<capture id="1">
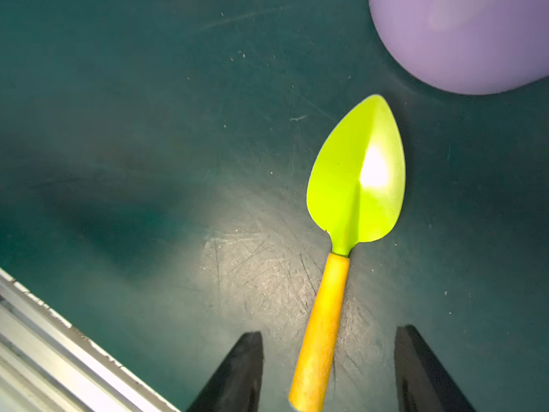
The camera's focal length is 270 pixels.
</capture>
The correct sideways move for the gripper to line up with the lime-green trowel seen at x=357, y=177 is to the right.
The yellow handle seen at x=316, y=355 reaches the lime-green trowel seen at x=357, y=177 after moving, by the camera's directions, 31 mm to the right, 118 mm up and 14 mm forward.
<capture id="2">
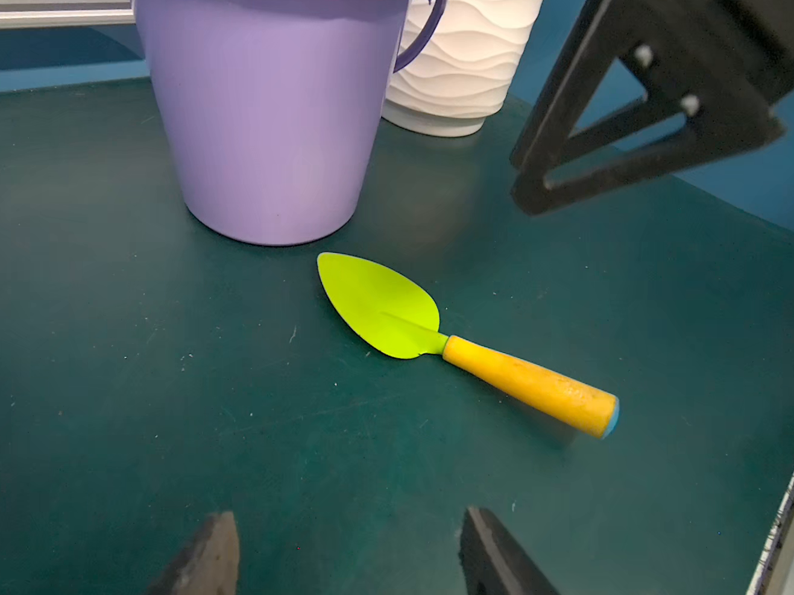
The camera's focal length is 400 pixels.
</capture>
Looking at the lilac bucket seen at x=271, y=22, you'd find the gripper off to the right in this shot.
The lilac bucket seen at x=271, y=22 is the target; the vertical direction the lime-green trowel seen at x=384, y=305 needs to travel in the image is up.
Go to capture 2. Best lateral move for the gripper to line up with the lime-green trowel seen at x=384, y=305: right.
